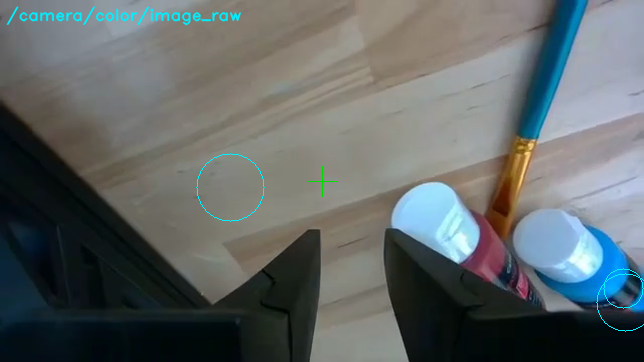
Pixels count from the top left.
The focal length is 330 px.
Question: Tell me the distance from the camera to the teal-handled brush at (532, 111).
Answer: 11.3 centimetres

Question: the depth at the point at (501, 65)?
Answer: 10.7 centimetres

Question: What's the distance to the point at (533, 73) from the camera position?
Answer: 10.9 centimetres

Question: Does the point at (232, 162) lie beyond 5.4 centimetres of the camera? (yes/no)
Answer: Yes

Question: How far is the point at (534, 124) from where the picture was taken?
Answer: 11.5 centimetres

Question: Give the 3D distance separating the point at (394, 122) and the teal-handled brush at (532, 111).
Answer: 4.8 centimetres

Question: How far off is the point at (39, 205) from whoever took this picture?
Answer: 10.7 centimetres

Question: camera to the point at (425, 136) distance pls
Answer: 12.2 centimetres

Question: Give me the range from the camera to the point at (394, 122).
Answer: 11.7 centimetres

